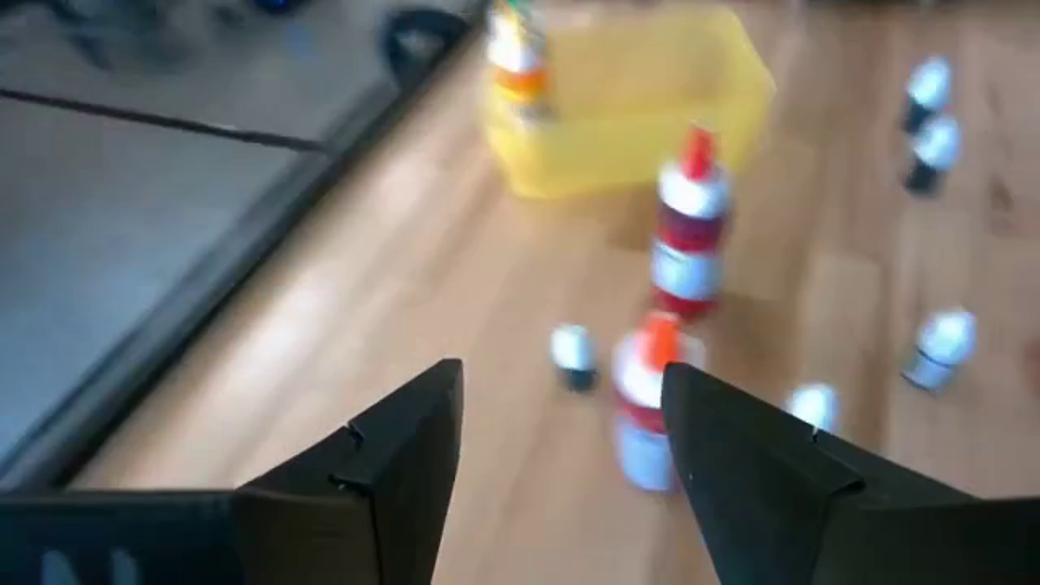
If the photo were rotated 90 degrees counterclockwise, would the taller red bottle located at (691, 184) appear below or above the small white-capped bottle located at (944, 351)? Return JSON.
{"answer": "below"}
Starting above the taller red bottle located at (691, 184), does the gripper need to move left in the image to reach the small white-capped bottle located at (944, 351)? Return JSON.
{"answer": "no"}
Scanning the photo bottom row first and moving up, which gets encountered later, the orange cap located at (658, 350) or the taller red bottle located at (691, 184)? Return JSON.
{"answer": "the taller red bottle"}
